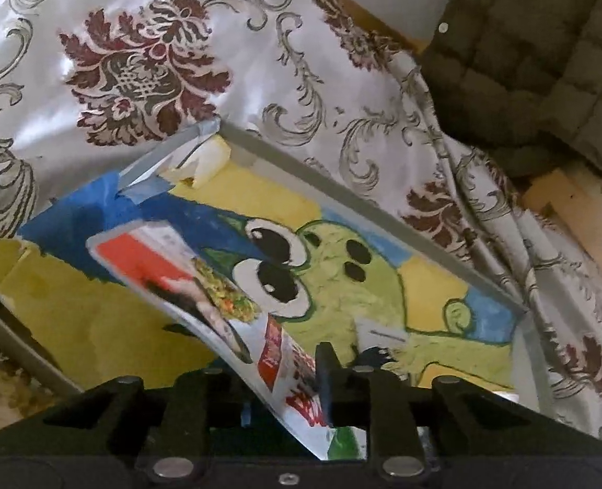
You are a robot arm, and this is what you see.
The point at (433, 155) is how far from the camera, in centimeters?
about 49.0 cm
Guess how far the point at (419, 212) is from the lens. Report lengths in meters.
about 0.438 m
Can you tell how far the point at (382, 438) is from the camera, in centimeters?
about 6.8 cm
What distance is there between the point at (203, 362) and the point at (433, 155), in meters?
about 0.415 m
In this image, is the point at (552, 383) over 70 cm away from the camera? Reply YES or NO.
NO
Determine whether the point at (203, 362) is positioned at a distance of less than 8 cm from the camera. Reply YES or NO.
NO
